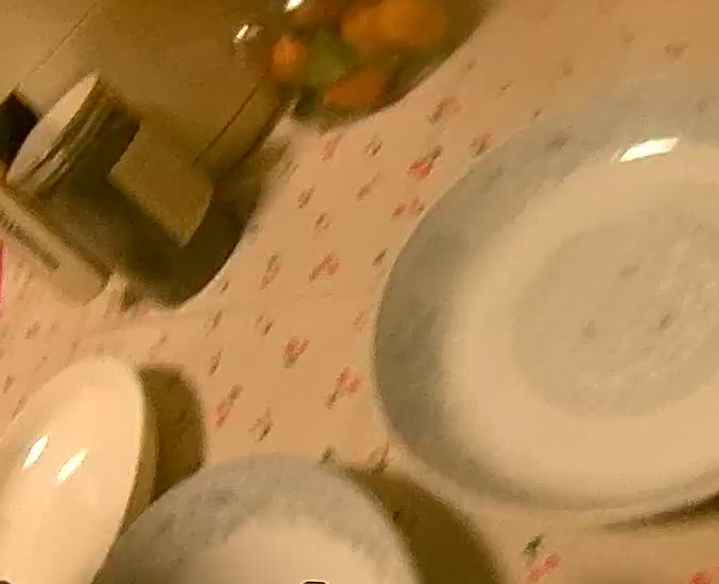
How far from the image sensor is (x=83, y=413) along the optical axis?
1.314 feet

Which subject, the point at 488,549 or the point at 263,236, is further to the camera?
the point at 263,236

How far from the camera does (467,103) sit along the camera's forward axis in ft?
1.249

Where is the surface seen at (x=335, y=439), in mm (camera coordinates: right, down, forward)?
(-10, 55, 295)

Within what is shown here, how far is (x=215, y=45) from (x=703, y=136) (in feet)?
0.966

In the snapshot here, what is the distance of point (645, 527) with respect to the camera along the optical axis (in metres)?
0.202

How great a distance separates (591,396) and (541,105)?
16.8cm

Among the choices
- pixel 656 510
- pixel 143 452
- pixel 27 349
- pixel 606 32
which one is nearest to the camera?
pixel 656 510

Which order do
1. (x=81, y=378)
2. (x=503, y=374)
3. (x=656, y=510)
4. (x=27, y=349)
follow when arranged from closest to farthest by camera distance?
(x=656, y=510) → (x=503, y=374) → (x=81, y=378) → (x=27, y=349)

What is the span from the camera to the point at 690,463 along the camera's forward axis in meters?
0.199

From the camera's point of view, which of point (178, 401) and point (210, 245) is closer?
point (178, 401)

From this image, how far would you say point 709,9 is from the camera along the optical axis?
33.2cm

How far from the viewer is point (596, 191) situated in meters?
0.287

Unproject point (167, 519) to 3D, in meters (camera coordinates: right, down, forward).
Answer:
(-0.076, 0.083, 0.287)

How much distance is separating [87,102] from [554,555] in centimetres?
30.2

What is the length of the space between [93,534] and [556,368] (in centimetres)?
23.6

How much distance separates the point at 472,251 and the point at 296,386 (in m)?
0.092

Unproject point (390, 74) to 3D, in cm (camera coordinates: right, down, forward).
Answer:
(1.3, -11.8, 42.2)

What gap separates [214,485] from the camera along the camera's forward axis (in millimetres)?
280

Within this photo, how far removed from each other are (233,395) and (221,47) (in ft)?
0.715

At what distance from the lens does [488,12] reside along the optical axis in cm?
43.0

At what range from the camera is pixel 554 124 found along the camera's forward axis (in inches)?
11.50

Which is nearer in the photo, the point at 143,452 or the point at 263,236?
the point at 143,452
